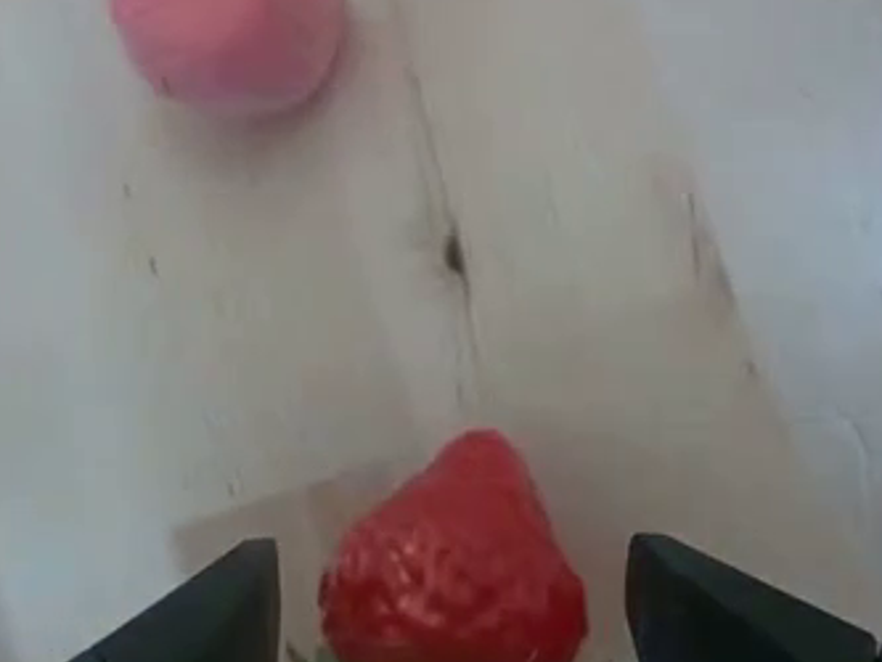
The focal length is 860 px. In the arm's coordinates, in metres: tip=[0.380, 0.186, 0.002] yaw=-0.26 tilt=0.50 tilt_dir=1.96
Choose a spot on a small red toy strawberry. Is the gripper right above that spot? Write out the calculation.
Small red toy strawberry: at (451, 591)
Spot straight below the gripper: (456, 567)
Error right in the image ~ 0.002 m
Error up in the image ~ 0.000 m
Image right, in the arm's axes = (cos(yaw), sin(yaw)) = (cos(-0.26), sin(-0.26)) = (0.966, -0.257)
Image up, in the arm's axes = (-sin(yaw), cos(yaw)) = (0.257, 0.966)
Move = error right * image right + error up * image up = 0.002 * (0.966, -0.257) + 0.000 * (0.257, 0.966) = (0.002, -0.001) m
New position = tip + move = (0.380, 0.186) + (0.002, -0.001) = (0.382, 0.185) m
Distance to move = sqrt(0.002**2 + (-0.001)**2) = 0.002 m
Lined up (within 0.02 m)? 0.002 < 0.02, so yes
